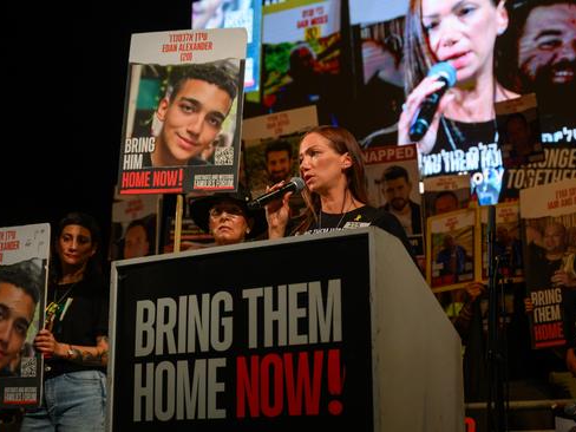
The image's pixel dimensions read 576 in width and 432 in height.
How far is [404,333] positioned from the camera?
164 centimetres

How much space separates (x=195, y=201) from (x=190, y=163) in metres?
0.45

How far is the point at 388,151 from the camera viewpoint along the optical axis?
4671 millimetres

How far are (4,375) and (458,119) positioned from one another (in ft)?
13.3

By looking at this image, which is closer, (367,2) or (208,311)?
(208,311)

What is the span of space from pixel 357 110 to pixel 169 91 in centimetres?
393

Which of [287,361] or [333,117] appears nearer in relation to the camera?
[287,361]

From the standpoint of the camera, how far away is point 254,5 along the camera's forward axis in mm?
7470

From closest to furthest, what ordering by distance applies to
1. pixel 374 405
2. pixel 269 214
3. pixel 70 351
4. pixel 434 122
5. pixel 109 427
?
pixel 374 405, pixel 109 427, pixel 269 214, pixel 70 351, pixel 434 122

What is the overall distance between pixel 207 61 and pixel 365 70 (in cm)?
405

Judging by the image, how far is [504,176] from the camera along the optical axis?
6077 millimetres

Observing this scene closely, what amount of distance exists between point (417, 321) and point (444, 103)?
5098 mm

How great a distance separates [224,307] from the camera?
1727mm

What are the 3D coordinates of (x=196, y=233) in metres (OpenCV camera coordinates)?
(-0.50, 0.09, 4.76)

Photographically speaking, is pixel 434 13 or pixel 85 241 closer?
pixel 85 241

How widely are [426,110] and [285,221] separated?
13.4 ft

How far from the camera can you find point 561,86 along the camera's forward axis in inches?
245

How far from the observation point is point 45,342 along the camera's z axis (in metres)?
3.50

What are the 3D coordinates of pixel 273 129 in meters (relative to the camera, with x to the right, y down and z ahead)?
(-0.08, -0.49, 4.97)

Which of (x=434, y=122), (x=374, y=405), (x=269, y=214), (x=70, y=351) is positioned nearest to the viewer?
(x=374, y=405)

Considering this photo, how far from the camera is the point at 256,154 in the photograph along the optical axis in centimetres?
496

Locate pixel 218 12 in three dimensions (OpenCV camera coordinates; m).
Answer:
(-0.59, -1.74, 7.48)

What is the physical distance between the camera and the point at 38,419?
3.55 meters
